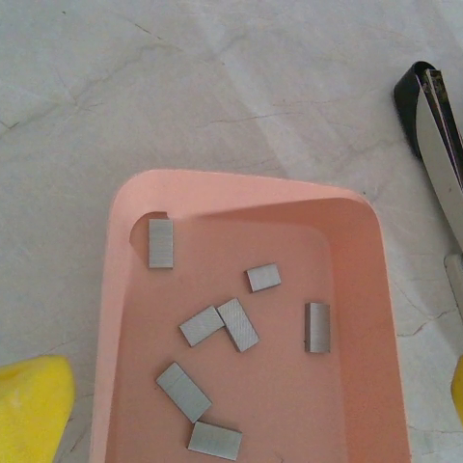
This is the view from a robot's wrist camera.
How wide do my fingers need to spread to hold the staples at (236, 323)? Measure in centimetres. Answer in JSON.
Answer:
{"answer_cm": 1.2}
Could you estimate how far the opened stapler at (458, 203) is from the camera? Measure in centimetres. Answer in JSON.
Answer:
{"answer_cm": 24.6}
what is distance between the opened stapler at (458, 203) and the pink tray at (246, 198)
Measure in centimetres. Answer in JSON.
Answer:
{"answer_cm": 14.6}
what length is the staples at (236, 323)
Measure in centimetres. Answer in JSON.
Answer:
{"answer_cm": 2.6}
